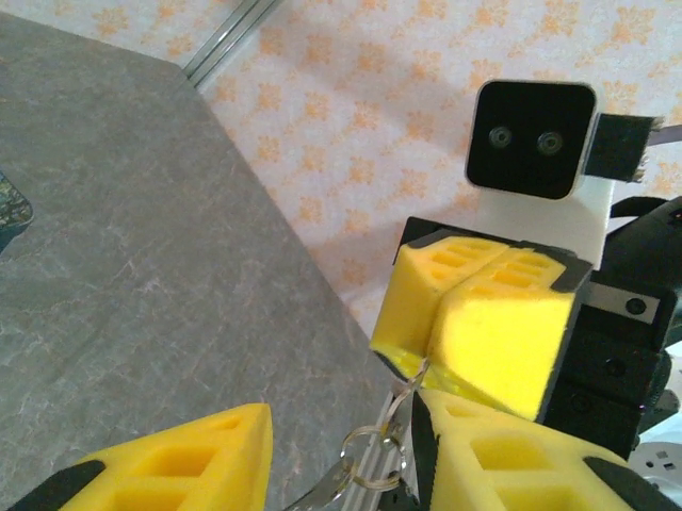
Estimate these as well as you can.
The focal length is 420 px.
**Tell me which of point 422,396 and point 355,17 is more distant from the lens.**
point 355,17

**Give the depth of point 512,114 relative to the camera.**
159 mm

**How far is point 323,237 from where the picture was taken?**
798 mm

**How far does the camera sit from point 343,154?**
752 mm

